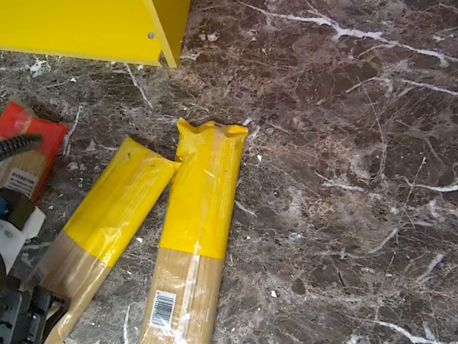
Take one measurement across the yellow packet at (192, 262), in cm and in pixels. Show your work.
Actual size ~ 7.8 cm
Edges: (157, 255), (222, 268)
Size in the image = sqrt((222 - 157)**2 + (268 - 255)**2) = 66 px
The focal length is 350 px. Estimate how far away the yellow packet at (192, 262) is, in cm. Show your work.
Distance from the camera = focal length * actual size / size in the image = 350 * 7.8 / 66 = 41.4 cm
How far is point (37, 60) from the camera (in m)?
0.525
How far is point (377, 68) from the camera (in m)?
0.453
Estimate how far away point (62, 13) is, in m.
0.526
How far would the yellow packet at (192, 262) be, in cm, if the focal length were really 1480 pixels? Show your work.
Distance from the camera = focal length * actual size / size in the image = 1480 * 7.8 / 66 = 174.9 cm
